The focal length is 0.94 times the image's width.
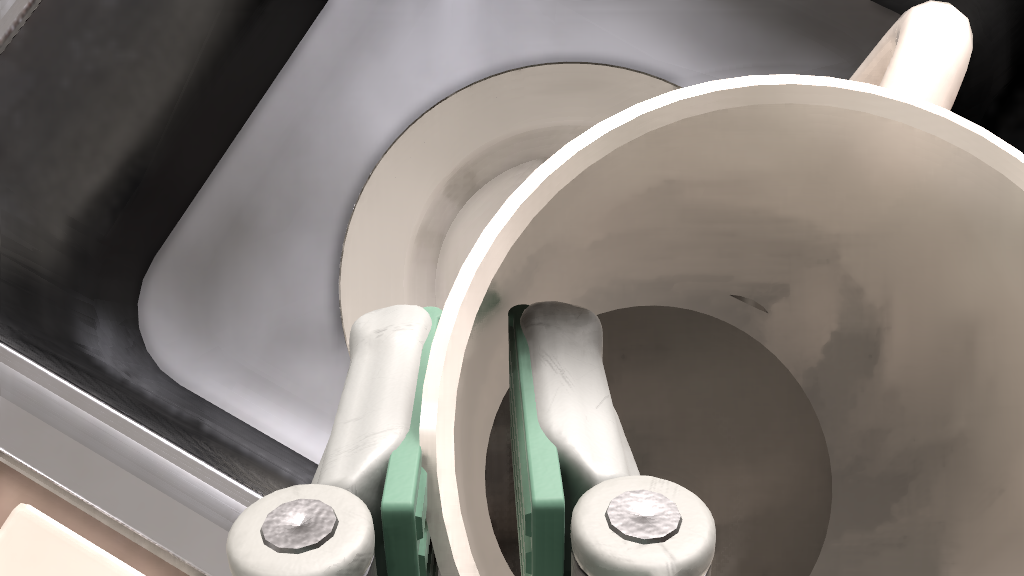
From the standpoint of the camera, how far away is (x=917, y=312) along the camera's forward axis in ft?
0.53

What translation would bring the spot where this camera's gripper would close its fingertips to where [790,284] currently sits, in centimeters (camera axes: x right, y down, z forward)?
(6.0, -2.1, 5.5)

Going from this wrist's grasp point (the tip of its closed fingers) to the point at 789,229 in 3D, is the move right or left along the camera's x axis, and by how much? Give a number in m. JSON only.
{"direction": "right", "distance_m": 0.053}

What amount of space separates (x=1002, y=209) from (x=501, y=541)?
132 mm

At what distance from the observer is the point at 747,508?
0.22 m

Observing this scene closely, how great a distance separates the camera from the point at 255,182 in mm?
531

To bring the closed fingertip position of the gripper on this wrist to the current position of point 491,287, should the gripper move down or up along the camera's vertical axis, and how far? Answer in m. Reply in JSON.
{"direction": "up", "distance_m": 0.020}

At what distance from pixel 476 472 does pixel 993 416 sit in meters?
0.09

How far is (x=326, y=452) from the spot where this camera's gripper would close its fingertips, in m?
0.03

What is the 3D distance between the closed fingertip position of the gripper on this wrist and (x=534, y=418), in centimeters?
2.0

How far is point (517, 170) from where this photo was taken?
528mm

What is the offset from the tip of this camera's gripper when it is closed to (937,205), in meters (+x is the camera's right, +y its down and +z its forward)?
(0.065, -0.032, 0.001)

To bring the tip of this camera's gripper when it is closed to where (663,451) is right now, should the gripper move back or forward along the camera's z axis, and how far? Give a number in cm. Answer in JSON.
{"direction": "forward", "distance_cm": 8.9}

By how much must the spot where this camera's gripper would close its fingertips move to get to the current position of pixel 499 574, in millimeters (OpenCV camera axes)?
(3, 27, 24)

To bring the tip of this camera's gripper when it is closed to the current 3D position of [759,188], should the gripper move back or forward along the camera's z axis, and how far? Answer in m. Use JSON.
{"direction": "forward", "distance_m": 0.018}

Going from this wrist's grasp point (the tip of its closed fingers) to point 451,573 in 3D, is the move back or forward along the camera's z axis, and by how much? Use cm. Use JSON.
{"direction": "back", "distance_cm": 2.6}

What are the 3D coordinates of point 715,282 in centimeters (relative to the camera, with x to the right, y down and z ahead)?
(4.3, -0.1, 20.6)

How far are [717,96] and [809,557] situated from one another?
13.5 centimetres

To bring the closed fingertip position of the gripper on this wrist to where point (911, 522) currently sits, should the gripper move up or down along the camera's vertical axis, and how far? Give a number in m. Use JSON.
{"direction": "down", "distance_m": 0.023}

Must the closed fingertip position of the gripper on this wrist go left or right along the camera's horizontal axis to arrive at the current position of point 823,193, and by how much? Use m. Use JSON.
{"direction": "right", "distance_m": 0.053}
